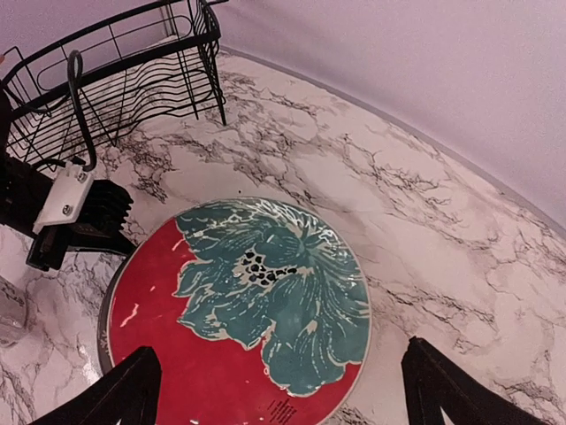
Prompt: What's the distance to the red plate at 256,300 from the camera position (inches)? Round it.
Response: Close to 10 in.

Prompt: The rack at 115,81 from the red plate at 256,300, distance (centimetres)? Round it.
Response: Best guess: 63 cm.

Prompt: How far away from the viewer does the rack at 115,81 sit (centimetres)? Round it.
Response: Close to 60 cm.

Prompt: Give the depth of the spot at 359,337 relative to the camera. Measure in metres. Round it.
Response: 0.21 m from the camera.

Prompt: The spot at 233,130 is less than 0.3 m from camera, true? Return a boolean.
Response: False

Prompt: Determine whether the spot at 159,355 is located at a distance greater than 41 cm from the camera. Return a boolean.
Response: False

